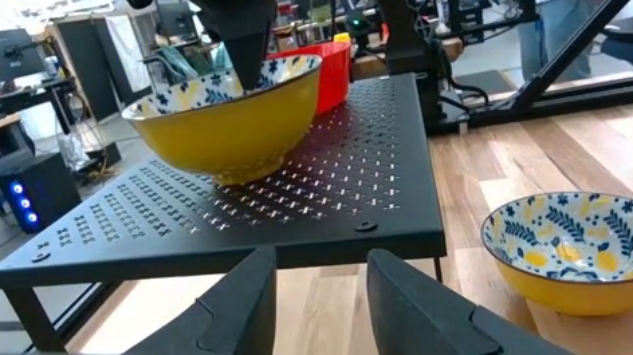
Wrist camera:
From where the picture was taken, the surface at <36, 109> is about 3714 millimetres away.
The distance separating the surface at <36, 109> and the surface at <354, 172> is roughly 4324 millimetres.
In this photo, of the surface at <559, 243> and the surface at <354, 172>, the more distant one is the surface at <559, 243>.
